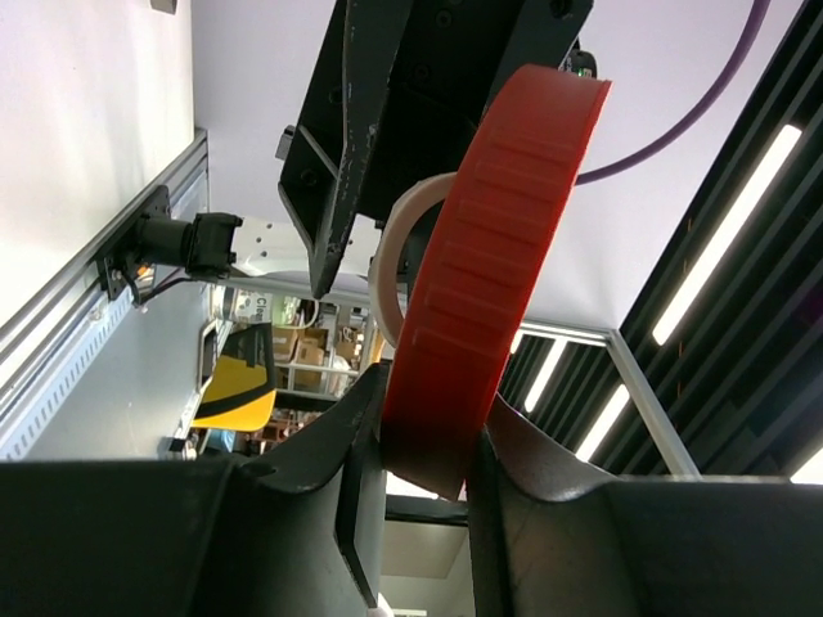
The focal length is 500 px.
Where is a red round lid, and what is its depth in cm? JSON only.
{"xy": [495, 246], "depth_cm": 9.6}
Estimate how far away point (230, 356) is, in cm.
180.3
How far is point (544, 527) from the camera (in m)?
0.049
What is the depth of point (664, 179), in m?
0.938
